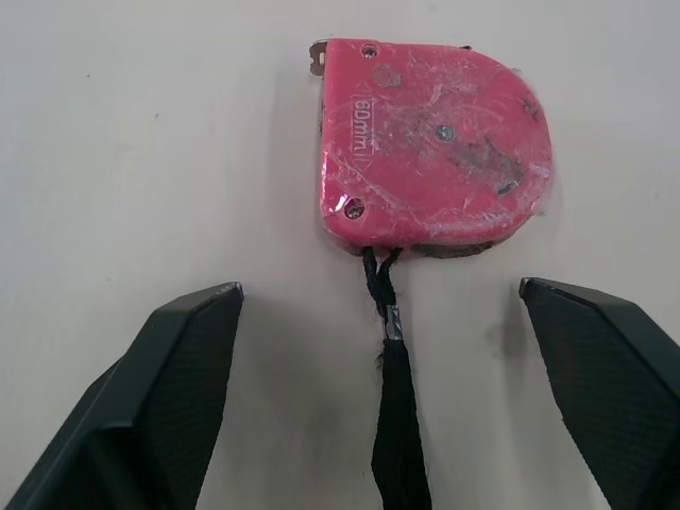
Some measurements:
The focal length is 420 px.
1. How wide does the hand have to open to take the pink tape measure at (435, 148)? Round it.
About 6 centimeters.
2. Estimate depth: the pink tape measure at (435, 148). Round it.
Around 10 centimeters.
